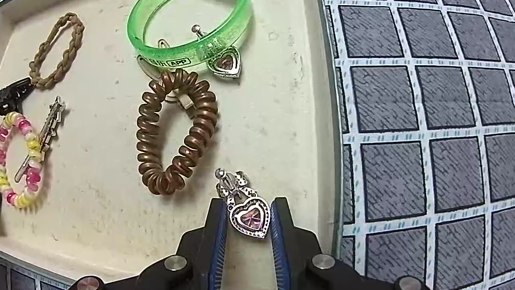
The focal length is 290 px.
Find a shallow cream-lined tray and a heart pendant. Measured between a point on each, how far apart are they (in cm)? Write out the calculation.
Shallow cream-lined tray: pixel (93, 220), depth ~ 14.0 cm
Heart pendant: pixel (250, 218), depth ~ 12.6 cm
Gap across the image ~ 8.7 cm
Depth gap = 14.0 - 12.6 = 1.4 cm
Distance = sqrt(gap across the image**2 + depth gap**2) = sqrt(8.7**2 + 1.4**2) = 8.8 cm
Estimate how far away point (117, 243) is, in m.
0.135
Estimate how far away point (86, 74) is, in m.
0.167
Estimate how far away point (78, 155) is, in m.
0.152
